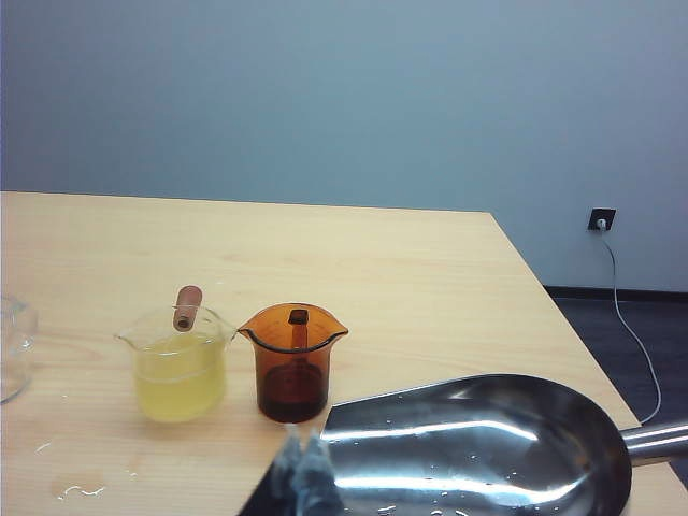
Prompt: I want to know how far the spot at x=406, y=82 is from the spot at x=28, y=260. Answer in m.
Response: 1.46 m

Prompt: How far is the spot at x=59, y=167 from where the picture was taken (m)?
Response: 1.80 m

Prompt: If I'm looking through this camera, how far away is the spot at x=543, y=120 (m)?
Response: 1.80 m

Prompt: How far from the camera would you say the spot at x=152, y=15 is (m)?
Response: 1.60 m

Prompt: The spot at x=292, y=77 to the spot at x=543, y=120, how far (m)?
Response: 0.92 m

